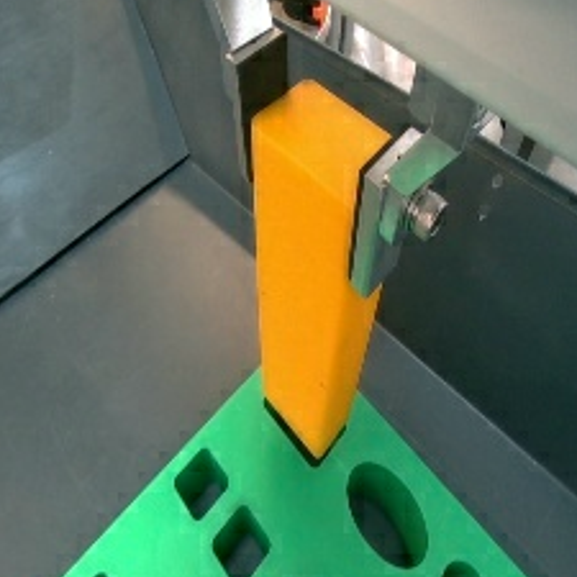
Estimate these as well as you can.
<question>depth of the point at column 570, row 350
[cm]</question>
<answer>Roughly 27.6 cm from the viewpoint.</answer>
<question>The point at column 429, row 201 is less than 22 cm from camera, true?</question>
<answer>yes</answer>
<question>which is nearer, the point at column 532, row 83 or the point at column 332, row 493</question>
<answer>The point at column 532, row 83 is in front.</answer>
